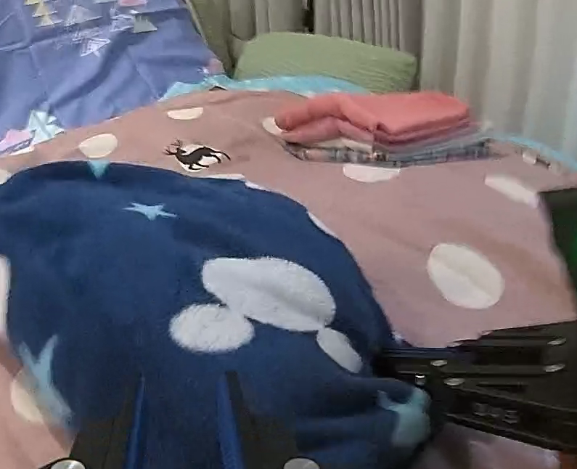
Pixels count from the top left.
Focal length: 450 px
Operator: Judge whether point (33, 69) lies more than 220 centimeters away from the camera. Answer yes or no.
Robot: No.
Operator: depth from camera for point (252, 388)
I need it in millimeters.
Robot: I'd estimate 161 millimeters.
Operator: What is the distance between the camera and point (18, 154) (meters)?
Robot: Its depth is about 0.669 meters.
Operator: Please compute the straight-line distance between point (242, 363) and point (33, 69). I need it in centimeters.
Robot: My estimate is 110.4 centimeters.
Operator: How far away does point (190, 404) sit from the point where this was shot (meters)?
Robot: Roughly 0.150 meters from the viewpoint.
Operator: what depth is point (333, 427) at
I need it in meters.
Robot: 0.166 meters.
